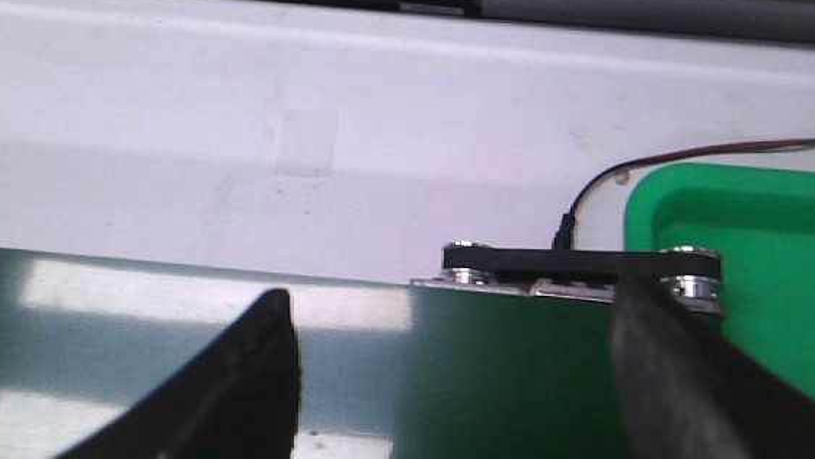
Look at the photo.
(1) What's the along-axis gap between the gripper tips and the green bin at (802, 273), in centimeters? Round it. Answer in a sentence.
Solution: The remaining forward travel before the fingers are even with the green bin at (802, 273) is 22 centimetres.
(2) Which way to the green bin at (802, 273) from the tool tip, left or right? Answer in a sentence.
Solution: With the gripper as reference, the green bin at (802, 273) sits to the right.
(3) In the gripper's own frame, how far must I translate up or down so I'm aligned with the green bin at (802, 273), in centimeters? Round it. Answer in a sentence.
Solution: The up/down move of the end effector in its own frame that lines it up with the green bin at (802, 273) is 12 centimetres down.
